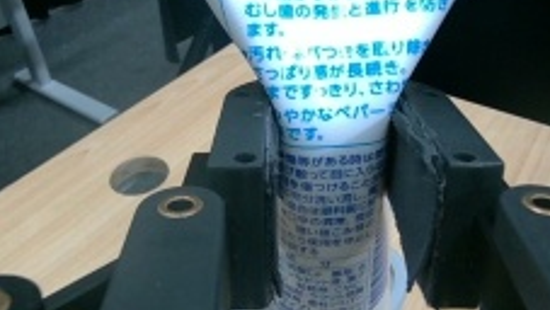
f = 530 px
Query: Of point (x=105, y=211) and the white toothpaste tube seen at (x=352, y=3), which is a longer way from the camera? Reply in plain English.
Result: Point (x=105, y=211), it's more distant.
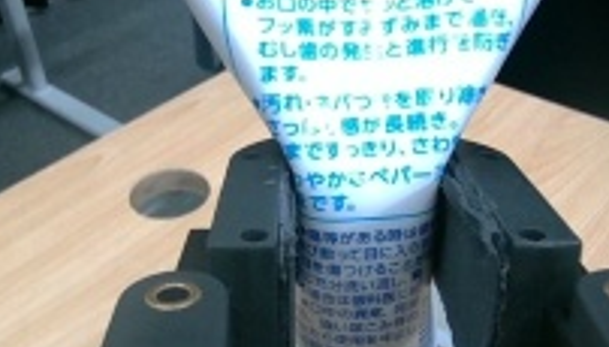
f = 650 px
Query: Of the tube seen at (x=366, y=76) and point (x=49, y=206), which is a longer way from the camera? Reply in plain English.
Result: Point (x=49, y=206), it's more distant.
